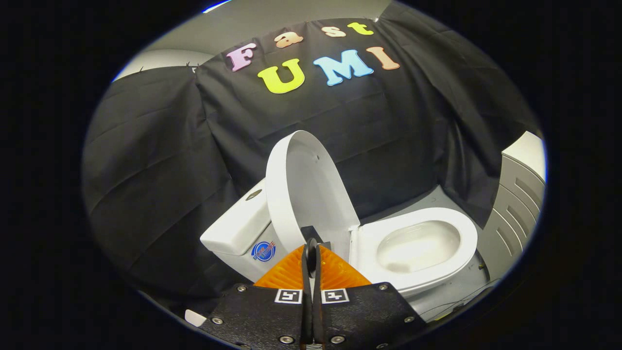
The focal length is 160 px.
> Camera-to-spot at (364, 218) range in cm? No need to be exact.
116cm
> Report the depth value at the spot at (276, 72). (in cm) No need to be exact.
87cm
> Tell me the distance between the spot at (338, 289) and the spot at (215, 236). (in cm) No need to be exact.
23cm
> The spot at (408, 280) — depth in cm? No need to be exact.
24cm
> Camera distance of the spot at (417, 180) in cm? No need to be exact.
108cm
